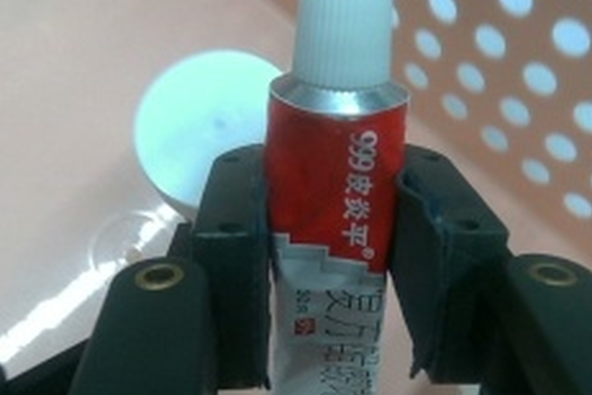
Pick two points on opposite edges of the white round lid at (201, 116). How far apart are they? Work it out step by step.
Actual size: about 3.7 cm
Opposite edges: (147, 174), (256, 58)
Size in pixels = sqrt((256 - 147)^2 + (174 - 58)^2) = 159 px
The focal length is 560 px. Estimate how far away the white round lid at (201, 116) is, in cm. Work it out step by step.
Distance = focal length * actual size / size in pixels = 560 * 3.7 / 159 = 13.0 cm
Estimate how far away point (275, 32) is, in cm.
19.4
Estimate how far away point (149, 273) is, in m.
0.08
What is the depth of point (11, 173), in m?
0.18
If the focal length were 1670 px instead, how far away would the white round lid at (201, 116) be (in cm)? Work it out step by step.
Distance = focal length * actual size / size in pixels = 1670 * 3.7 / 159 = 38.9 cm
